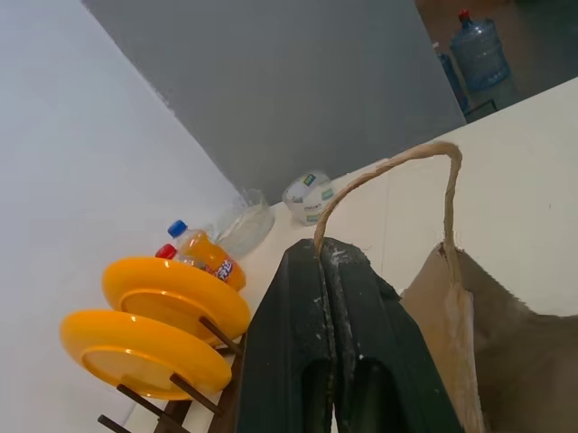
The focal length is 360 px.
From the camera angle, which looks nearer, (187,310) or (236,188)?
(187,310)

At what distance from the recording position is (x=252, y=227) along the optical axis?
680mm

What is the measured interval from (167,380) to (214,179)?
541 mm

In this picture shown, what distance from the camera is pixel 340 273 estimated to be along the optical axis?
0.072 meters

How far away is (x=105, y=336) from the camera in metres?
0.330

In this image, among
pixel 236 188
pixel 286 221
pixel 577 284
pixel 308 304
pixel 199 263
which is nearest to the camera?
pixel 308 304

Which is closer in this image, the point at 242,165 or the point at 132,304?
the point at 132,304

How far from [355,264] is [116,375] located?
1.390ft

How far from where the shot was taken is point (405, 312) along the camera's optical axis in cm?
6.8

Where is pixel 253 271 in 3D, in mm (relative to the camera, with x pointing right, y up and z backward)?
(-62, -93, -618)

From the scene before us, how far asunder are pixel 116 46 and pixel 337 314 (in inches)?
33.55

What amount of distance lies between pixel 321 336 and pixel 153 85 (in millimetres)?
839

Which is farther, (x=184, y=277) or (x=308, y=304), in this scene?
(x=184, y=277)

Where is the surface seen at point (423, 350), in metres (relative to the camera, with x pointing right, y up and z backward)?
(0.023, -0.023, -0.061)

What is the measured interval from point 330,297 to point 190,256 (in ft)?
1.620

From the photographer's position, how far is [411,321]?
0.066 metres

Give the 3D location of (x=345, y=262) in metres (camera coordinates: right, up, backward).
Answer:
(0.012, -0.009, -0.076)

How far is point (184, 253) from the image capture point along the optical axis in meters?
0.539

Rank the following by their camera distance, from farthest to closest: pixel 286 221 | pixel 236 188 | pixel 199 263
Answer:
pixel 236 188
pixel 286 221
pixel 199 263

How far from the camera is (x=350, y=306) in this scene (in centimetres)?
6.4

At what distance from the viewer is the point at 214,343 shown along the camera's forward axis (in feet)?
1.487

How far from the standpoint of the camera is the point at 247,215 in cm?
70.1

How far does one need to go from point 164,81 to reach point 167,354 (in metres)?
0.631
